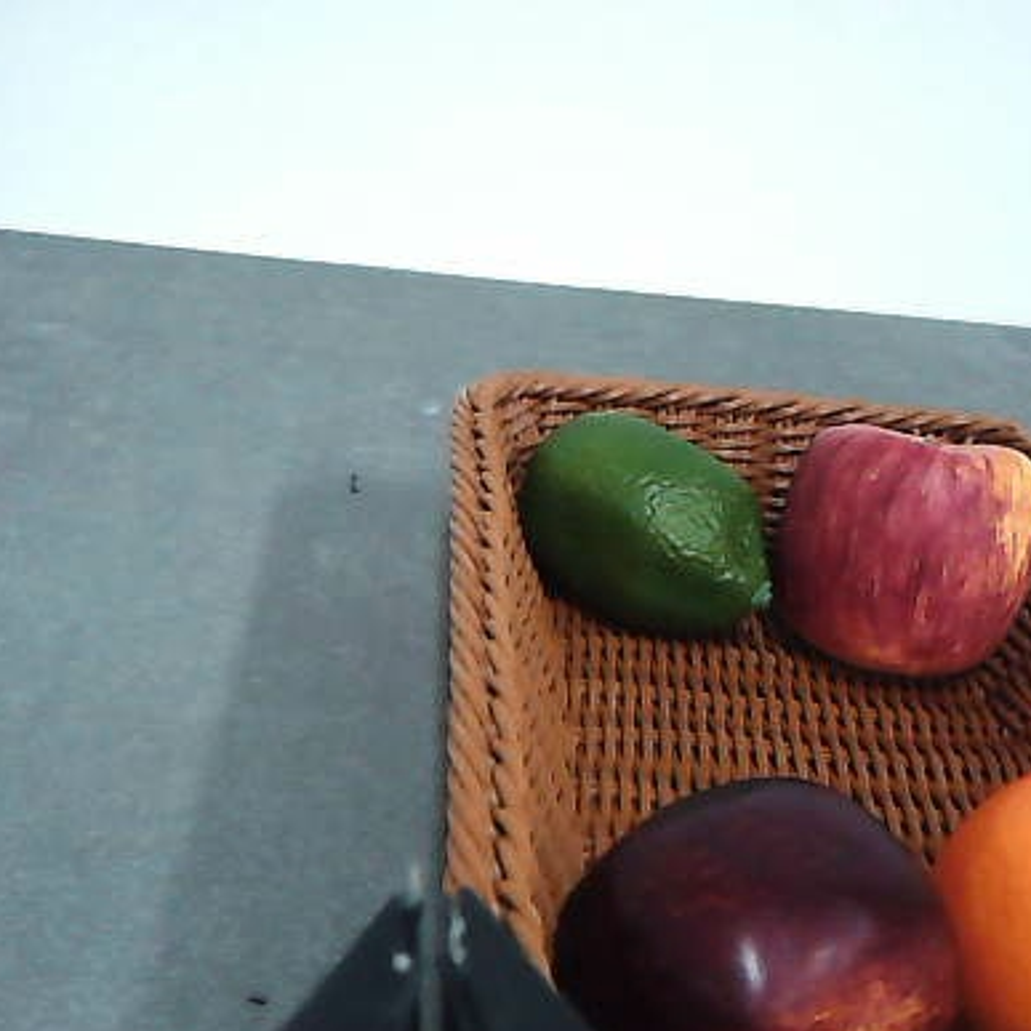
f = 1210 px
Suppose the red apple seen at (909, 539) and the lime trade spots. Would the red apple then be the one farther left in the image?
yes
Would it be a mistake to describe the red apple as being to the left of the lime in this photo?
yes
